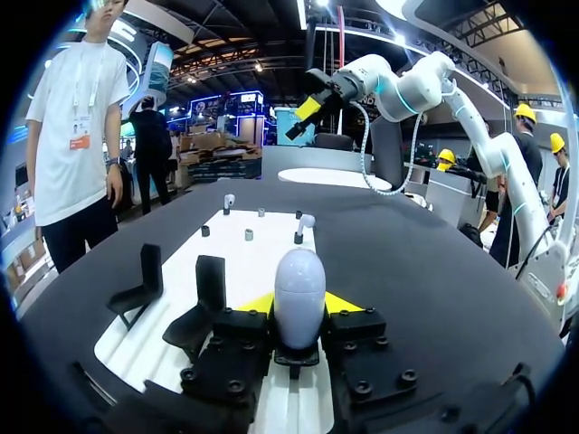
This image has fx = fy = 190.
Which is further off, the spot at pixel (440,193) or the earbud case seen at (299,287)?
the spot at pixel (440,193)
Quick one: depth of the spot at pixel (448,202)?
approximately 154.1 centimeters
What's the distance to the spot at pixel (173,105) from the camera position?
approximately 460.5 centimeters
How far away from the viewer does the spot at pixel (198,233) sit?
approximately 22.9 centimeters
